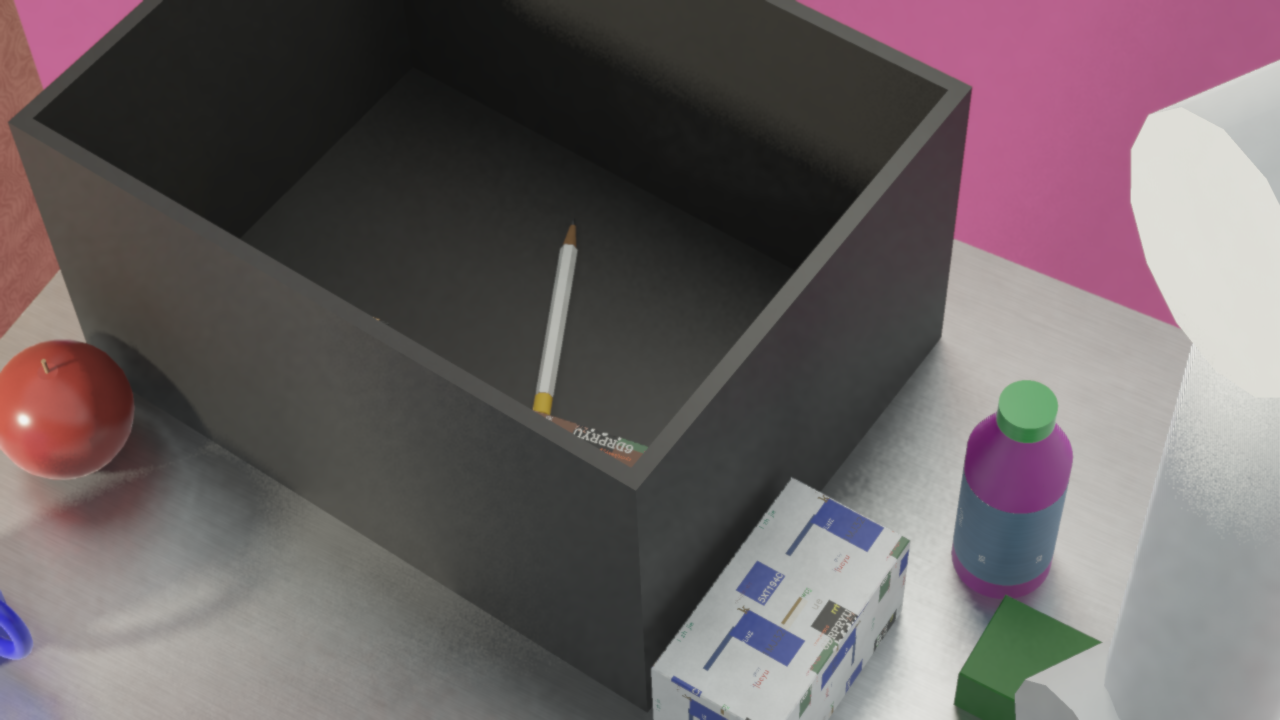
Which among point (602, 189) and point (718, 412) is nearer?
point (718, 412)

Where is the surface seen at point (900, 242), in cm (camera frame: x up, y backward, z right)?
(6.2, -129.5, 13.7)

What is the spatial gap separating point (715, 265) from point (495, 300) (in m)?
0.134

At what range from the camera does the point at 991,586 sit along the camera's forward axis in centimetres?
133.9

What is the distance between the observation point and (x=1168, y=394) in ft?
4.671

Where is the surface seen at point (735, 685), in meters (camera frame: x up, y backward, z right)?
(-0.163, -1.237, 0.048)

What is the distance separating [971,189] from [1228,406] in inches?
58.44

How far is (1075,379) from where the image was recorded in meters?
1.431

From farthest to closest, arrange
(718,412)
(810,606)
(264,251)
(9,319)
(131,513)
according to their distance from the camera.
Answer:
(9,319) → (264,251) → (131,513) → (810,606) → (718,412)

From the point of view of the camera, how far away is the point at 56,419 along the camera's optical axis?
1355 mm

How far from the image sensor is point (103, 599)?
1363 millimetres

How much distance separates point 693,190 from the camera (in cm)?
148.5

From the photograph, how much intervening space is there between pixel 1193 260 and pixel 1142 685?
0.274 meters

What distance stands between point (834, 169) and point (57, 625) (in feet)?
1.637

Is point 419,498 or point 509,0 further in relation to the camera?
point 509,0

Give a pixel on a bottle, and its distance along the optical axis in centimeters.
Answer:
(1012, 494), 126.4 centimeters

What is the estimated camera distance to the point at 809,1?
8.032 ft

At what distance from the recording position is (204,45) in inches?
54.20
